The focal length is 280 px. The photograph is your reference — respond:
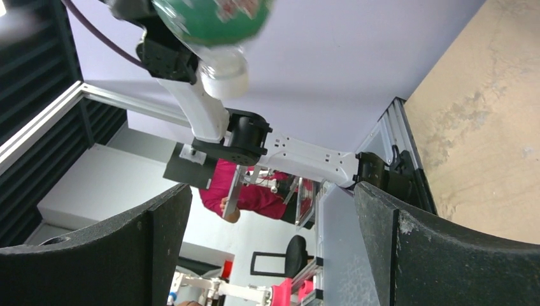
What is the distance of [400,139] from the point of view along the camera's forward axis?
0.702m

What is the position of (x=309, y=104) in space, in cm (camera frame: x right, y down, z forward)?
(10.6, -15.7, 83.9)

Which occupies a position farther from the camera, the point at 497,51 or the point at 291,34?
the point at 291,34

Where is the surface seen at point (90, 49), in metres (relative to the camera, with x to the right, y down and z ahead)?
(-0.533, -0.308, 0.782)

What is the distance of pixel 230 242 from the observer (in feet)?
9.602

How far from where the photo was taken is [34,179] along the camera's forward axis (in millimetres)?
2547

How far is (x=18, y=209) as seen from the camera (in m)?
2.459

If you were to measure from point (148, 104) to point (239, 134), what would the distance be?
532 mm

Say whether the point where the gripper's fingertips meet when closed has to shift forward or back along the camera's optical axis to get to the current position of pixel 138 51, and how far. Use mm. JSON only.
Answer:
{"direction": "forward", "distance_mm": 159}

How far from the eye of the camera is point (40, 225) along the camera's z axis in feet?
9.039

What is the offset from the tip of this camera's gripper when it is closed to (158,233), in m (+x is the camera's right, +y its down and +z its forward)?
(-0.044, 0.014, -0.042)

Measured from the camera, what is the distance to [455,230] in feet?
0.268

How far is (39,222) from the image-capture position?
274.7 centimetres

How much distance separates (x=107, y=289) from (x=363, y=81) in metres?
0.778

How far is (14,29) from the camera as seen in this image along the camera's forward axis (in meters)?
1.907

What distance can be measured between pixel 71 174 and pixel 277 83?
306.0cm

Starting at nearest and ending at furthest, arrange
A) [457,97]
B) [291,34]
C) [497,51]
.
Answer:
[497,51] → [457,97] → [291,34]

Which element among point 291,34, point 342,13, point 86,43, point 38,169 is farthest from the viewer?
point 38,169

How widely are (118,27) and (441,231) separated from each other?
0.874 metres

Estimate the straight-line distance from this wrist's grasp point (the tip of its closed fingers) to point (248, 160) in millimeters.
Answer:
384

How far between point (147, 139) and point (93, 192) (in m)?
0.946

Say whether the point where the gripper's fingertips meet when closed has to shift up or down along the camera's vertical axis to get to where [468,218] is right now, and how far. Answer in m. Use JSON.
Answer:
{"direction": "down", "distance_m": 0.086}

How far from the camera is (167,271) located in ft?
0.379

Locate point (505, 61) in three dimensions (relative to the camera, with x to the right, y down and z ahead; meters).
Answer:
(0.389, -0.160, 0.457)

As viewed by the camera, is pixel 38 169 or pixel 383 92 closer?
pixel 383 92

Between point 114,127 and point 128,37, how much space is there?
10.526 ft
